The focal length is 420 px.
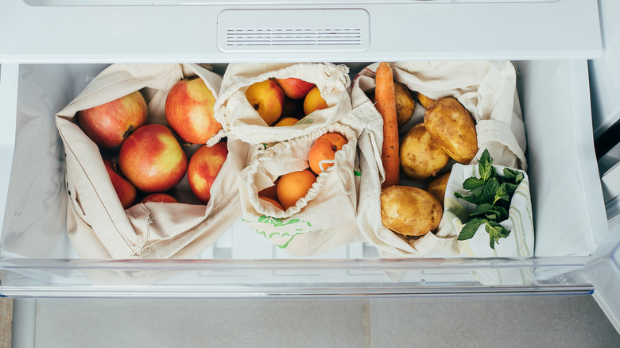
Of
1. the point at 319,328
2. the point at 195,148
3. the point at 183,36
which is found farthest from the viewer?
the point at 319,328

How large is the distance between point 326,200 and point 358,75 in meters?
0.25

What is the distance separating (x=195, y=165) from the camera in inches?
29.9

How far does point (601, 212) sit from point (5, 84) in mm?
896

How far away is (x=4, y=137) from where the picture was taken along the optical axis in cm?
64

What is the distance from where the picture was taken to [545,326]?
1.03 meters

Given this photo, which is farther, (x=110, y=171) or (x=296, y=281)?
(x=110, y=171)

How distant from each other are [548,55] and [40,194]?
79cm

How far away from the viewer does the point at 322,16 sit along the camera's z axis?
0.55 meters

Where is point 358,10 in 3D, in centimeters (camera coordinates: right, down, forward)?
(6, -22, 55)

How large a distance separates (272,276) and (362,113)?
0.32 meters

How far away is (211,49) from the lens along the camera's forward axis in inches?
21.4

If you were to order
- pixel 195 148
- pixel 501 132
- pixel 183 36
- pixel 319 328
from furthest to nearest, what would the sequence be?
pixel 319 328
pixel 195 148
pixel 501 132
pixel 183 36

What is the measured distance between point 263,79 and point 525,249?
51 cm

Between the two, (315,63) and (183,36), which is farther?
(315,63)

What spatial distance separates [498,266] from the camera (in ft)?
1.88

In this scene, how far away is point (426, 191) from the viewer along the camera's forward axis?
2.45ft

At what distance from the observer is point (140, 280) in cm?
60

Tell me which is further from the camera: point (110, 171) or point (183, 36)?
point (110, 171)

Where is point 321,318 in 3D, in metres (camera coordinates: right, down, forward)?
(0.03, 0.35, 1.02)

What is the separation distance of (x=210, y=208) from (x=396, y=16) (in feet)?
1.41

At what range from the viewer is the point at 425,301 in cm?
103

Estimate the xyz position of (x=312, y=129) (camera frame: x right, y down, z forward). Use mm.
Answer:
(5, -76, 703)
